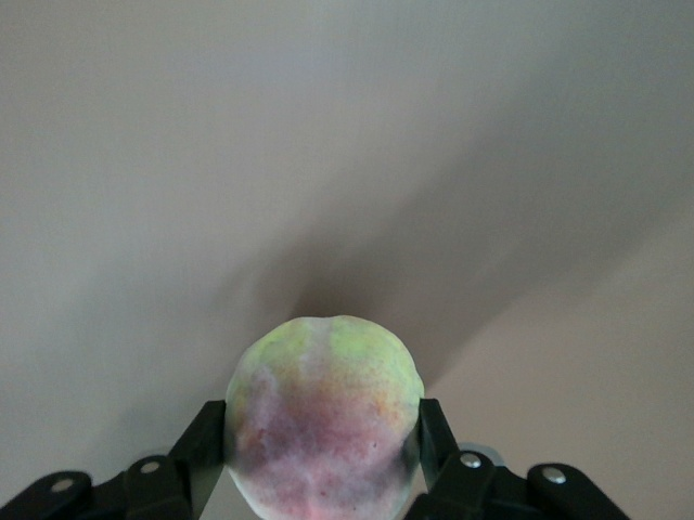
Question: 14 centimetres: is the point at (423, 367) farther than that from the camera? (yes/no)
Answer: Yes.

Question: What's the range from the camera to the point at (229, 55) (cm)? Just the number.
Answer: 16.9

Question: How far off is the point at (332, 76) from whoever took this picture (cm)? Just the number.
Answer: 17.4

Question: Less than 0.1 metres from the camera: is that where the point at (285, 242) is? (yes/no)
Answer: No.

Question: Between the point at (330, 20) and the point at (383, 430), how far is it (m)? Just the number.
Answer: 0.156

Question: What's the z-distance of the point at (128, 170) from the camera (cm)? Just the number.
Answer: 17.7

